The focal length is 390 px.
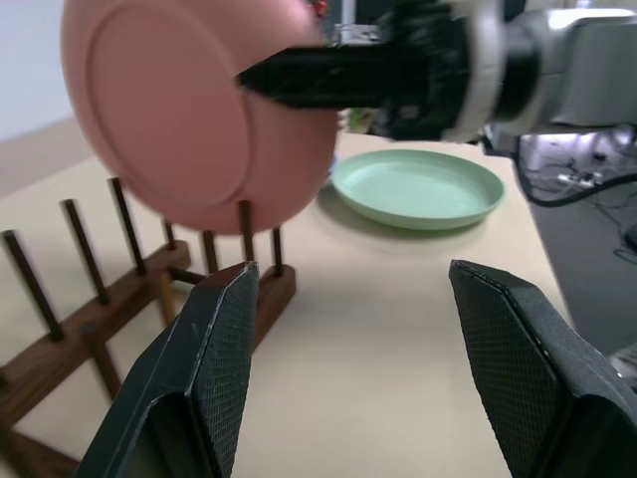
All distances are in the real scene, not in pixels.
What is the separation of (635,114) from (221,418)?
23.8 centimetres

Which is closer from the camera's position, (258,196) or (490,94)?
(490,94)

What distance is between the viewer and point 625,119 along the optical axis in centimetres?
19.7

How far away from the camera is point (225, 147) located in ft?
0.748

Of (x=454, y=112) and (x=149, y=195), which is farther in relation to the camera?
(x=149, y=195)

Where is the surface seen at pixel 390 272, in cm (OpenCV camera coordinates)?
(6.1, 2.5, 33.3)

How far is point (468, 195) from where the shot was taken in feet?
1.526

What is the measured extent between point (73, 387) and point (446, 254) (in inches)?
11.88

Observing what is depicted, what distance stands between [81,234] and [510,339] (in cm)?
26.6

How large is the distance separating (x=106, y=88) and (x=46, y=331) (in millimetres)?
172

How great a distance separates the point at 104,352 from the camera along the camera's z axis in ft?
0.575

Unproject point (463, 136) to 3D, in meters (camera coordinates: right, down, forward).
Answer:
(0.075, -0.055, 0.202)

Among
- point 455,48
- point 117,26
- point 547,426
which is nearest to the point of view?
point 547,426

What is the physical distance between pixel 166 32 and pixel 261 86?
0.211 feet

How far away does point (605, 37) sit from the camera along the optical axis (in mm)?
180

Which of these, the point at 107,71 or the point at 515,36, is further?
the point at 107,71

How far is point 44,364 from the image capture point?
23.2 cm

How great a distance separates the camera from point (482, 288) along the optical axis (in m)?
0.084

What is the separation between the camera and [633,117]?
19.6 centimetres

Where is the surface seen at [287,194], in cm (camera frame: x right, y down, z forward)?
(-1.9, -2.9, 23.5)

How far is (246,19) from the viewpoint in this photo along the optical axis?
0.621 feet

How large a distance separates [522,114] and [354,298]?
16.8 cm

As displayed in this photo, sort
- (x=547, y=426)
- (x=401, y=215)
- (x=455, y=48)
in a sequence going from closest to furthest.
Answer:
(x=547, y=426) → (x=455, y=48) → (x=401, y=215)
